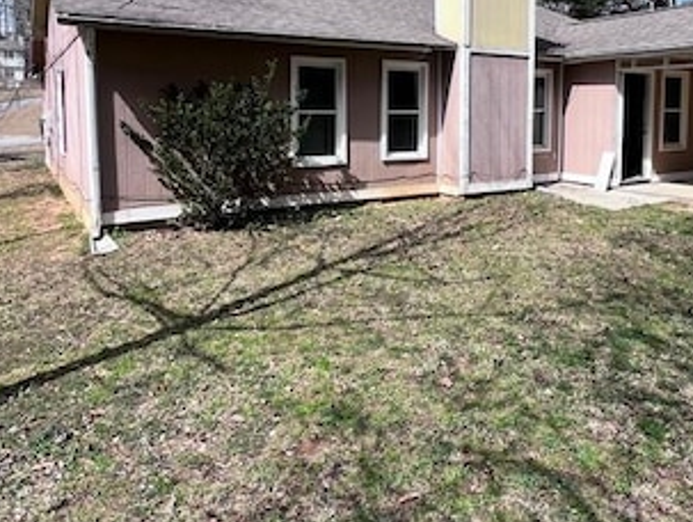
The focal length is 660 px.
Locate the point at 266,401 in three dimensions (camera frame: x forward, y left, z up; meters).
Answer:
(4.13, 0.46, -0.80)

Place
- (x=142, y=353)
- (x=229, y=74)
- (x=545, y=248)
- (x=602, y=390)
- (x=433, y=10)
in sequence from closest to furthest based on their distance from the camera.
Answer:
1. (x=602, y=390)
2. (x=142, y=353)
3. (x=545, y=248)
4. (x=229, y=74)
5. (x=433, y=10)

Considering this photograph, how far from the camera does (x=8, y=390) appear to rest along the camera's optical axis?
14.6 ft

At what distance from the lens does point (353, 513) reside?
10.2 ft

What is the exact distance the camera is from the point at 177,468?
139 inches

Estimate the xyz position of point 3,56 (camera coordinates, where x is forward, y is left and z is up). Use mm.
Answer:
(28385, 14707, 8949)

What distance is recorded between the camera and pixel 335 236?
8119 mm

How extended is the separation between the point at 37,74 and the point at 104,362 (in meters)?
15.6

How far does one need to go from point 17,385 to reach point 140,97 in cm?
469

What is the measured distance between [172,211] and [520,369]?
5.55m

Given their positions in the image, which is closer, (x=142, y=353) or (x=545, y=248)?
(x=142, y=353)

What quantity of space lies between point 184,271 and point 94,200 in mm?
1913

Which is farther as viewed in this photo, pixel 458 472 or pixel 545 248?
pixel 545 248

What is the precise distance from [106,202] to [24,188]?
533 centimetres

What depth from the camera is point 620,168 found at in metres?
11.2

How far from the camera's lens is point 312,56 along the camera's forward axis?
9.24 m

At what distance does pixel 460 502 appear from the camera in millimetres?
3147

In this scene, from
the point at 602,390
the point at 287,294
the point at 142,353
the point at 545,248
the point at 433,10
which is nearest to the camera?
the point at 602,390

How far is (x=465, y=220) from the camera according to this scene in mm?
8878

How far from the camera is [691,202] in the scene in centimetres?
982

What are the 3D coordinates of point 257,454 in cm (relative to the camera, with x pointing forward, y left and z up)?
(360, 44, -95)

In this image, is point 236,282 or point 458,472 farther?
point 236,282

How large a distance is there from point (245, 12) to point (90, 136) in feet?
8.79
